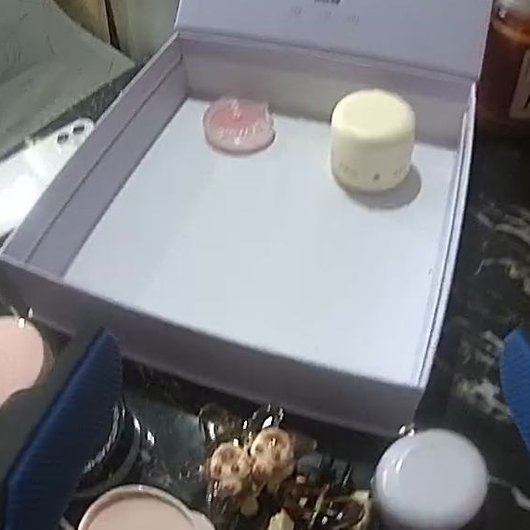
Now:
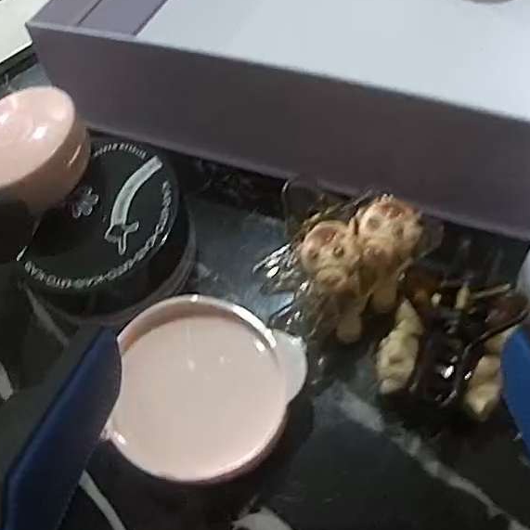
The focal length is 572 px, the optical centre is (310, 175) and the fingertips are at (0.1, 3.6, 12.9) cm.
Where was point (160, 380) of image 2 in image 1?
out of view
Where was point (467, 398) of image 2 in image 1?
out of view
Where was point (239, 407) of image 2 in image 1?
out of view
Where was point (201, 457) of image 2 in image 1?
out of view
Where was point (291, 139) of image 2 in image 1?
[209, 365]
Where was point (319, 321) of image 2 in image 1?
[226, 507]
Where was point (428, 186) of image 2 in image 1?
[312, 402]
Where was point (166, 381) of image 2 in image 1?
out of view
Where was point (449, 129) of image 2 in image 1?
[323, 378]
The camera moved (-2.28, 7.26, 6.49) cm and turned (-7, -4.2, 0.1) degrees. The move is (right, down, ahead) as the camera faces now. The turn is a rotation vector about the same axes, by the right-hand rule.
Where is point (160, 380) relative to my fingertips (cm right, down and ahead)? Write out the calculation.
In image 1: out of view, so can't triangulate
Depth ≈ 16.2 cm
Right of the camera ≈ -4.6 cm
Down from the camera ≈ 6.2 cm
Offset = (right, down, depth) − fingertips = (-4.6, 6.2, 16.2) − (0.1, 3.6, 12.9) = (-4.7, 2.6, 3.3) cm
Between the fingers? no
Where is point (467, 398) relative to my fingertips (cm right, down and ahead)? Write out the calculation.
In image 1: out of view, so can't triangulate
Depth ≈ 15.4 cm
Right of the camera ≈ 4.6 cm
Down from the camera ≈ 6.5 cm
Offset = (right, down, depth) − fingertips = (4.6, 6.5, 15.4) − (0.1, 3.6, 12.9) = (4.5, 2.9, 2.5) cm
Between the fingers? no
